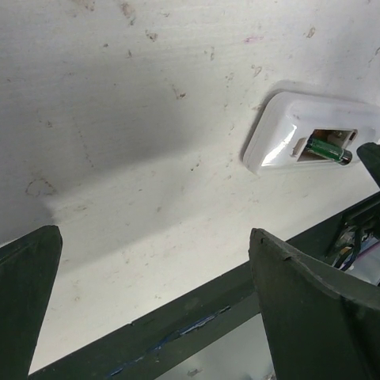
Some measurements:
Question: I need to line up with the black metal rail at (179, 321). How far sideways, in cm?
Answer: 1.7 cm to the right

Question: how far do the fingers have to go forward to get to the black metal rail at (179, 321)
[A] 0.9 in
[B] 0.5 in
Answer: [A]

